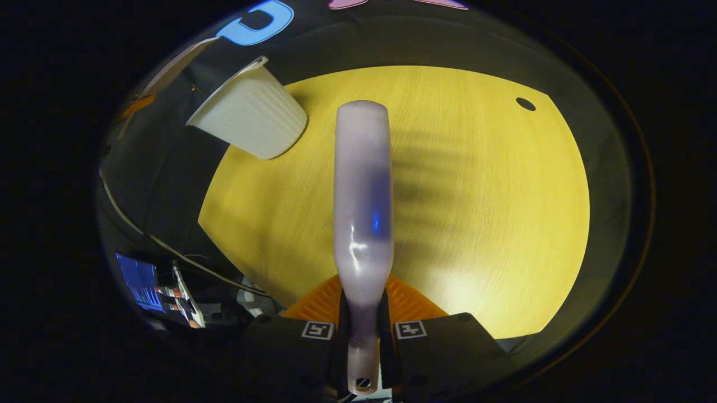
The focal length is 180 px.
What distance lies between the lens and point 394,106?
23.9cm

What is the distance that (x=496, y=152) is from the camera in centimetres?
16.7

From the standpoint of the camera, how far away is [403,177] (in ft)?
0.666

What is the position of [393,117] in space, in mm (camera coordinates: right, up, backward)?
(50, 148, -232)

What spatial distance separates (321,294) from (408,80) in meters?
0.371

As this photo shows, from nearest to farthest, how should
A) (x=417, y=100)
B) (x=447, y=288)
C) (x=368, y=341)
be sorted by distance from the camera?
(x=368, y=341), (x=447, y=288), (x=417, y=100)

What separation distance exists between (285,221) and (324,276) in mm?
104

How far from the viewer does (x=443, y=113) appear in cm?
20.5

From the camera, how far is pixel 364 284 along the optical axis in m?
0.087

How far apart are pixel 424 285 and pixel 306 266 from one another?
5.93 inches

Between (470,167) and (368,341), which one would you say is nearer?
(368,341)

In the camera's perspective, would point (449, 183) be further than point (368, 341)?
Yes

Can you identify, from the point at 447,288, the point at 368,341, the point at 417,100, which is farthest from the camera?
the point at 417,100

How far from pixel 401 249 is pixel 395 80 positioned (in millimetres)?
326

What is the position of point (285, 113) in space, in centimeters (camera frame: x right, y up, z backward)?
(-11.9, 17.0, -23.6)

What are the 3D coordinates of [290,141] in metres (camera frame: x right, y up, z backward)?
(-0.121, 0.127, -0.280)

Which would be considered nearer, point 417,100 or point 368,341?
point 368,341

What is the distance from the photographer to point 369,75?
10.99 inches

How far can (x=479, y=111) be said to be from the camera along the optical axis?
184 millimetres

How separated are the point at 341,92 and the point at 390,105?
0.399 ft

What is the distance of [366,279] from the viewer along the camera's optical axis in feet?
0.280

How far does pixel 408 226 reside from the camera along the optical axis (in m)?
0.189

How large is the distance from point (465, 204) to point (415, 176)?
0.068 metres
